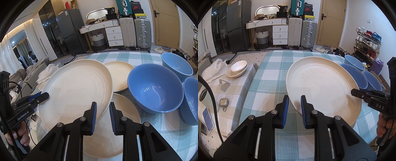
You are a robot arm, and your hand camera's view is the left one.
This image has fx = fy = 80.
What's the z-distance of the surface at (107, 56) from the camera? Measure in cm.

around 54.8 centimetres

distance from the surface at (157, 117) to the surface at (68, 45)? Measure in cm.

around 272.4 centimetres

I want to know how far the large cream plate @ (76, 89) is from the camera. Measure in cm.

around 18.4 centimetres

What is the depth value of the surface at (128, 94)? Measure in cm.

around 26.9 centimetres

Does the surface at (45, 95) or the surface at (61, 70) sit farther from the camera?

the surface at (61, 70)

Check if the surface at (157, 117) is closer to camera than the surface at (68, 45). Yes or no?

yes

